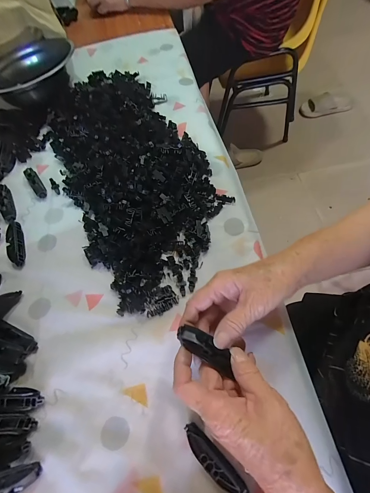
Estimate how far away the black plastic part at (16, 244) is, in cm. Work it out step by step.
Edges: (13, 221), (17, 268)
Real size ~ 7.5 cm
Size in the image = sqrt((17 - 13)**2 + (268 - 221)**2) = 47 px
Focal length ~ 250 px
Depth = focal length * real size / size in the image = 250 * 7.5 / 47 = 39.9 cm
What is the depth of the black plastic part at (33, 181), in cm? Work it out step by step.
Edges: (26, 168), (45, 198)
Real size ~ 6.4 cm
Size in the image = sqrt((45 - 26)**2 + (198 - 168)**2) = 36 px
Depth = focal length * real size / size in the image = 250 * 6.4 / 36 = 44.4 cm
